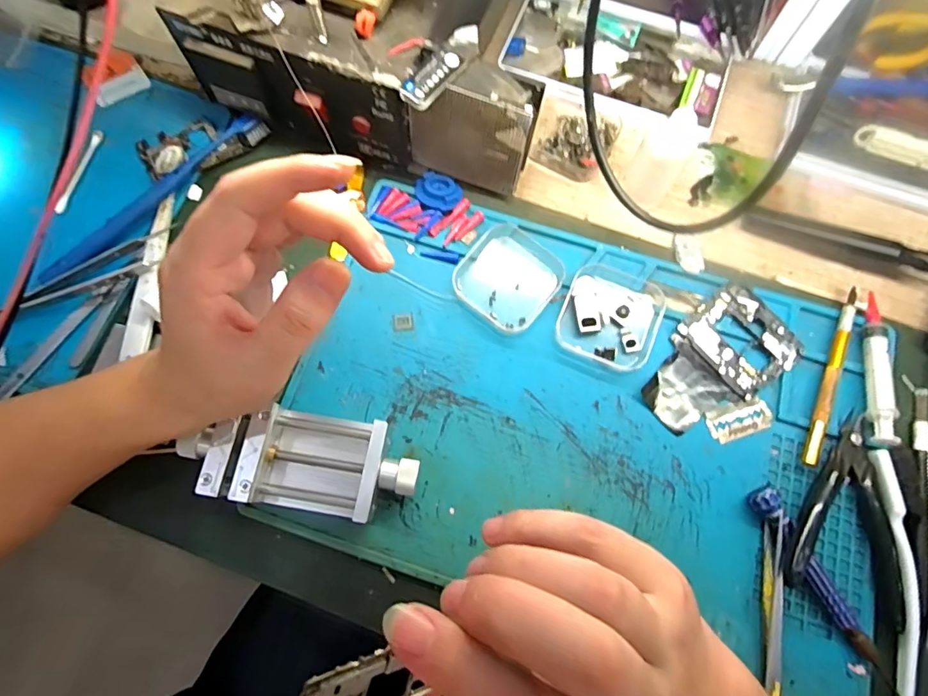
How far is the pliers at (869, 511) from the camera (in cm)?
29.3
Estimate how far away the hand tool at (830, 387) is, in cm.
32.4
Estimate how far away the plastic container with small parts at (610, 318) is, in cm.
33.4
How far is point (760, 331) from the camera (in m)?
0.329
